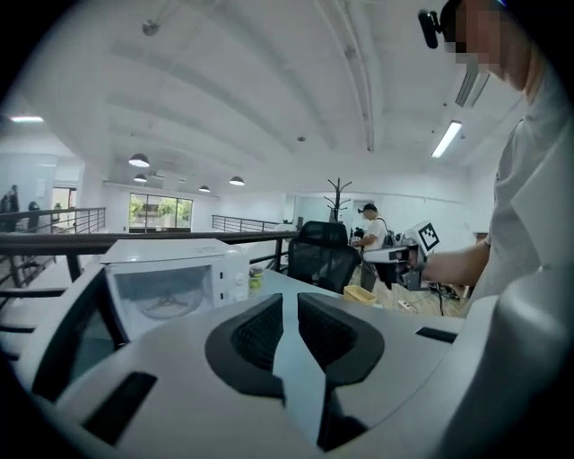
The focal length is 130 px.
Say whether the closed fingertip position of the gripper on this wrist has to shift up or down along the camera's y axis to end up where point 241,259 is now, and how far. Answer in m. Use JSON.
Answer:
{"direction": "down", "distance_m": 0.062}

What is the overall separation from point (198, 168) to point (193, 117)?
2.898m

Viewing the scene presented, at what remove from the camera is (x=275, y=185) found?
4756mm

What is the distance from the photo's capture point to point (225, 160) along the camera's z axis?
175.27 inches

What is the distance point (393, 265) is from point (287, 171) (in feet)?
15.369

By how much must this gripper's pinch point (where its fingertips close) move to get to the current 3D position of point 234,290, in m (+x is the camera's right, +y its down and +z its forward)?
(-0.198, 0.179, 0.339)

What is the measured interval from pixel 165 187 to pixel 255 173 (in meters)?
3.685

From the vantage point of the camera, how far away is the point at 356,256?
0.856 metres

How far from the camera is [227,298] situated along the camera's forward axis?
43.9 cm

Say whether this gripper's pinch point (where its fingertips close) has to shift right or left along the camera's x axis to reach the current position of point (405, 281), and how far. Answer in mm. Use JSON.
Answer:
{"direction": "right", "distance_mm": 276}

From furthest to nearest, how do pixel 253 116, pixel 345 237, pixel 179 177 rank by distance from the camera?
pixel 179 177 → pixel 253 116 → pixel 345 237

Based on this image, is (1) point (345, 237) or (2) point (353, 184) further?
(2) point (353, 184)

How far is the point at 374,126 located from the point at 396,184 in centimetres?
161.2

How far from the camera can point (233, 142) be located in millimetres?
3463

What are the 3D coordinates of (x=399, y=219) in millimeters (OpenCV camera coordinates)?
(3001, -213, 3006)

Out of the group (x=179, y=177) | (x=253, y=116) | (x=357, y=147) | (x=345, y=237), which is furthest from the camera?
(x=179, y=177)

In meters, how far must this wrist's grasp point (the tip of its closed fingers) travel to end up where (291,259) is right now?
0.939

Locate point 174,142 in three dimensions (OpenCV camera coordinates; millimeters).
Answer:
(-3332, -2505, 2945)

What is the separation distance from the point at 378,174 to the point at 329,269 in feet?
11.616

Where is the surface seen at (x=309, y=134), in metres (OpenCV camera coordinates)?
(0.604, -2.450, 3.129)

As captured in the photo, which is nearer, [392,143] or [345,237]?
[345,237]

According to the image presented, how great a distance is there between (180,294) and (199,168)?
233.68 inches

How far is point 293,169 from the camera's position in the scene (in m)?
4.395

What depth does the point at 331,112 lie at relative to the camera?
2.295 m

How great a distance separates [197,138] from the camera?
3.029 m

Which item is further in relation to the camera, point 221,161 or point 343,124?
point 221,161

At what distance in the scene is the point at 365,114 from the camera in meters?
1.894
